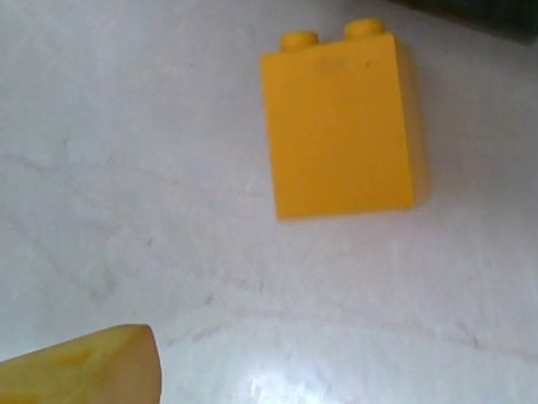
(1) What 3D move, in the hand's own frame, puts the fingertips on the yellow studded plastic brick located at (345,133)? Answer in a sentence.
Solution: It needs 0.002 meters left, 0.014 meters up and 0.049 meters forward.
